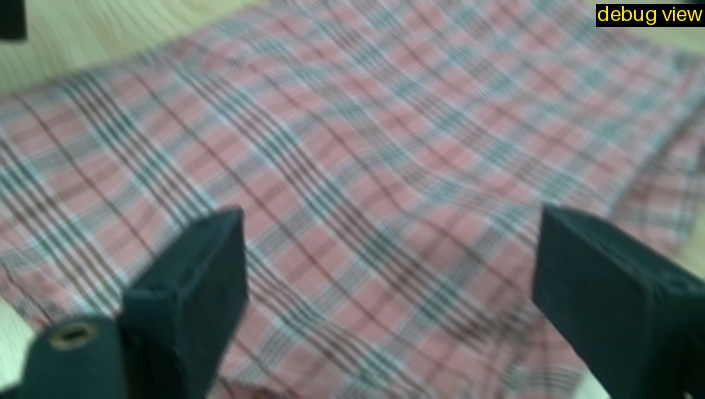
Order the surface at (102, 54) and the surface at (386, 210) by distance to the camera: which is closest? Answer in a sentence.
Pretty sure it's the surface at (386, 210).

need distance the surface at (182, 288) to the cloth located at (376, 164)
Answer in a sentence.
My estimate is 13.3 centimeters.

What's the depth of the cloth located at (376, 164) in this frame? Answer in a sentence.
The cloth located at (376, 164) sits about 19.3 centimeters away.

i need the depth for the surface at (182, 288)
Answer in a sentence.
The surface at (182, 288) sits about 6.8 centimeters away.

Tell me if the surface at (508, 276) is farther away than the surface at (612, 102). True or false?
false

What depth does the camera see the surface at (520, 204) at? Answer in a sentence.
The camera is 18.9 centimeters from the surface at (520, 204).

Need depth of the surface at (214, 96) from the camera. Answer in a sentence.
It's roughly 19.8 centimeters from the lens.

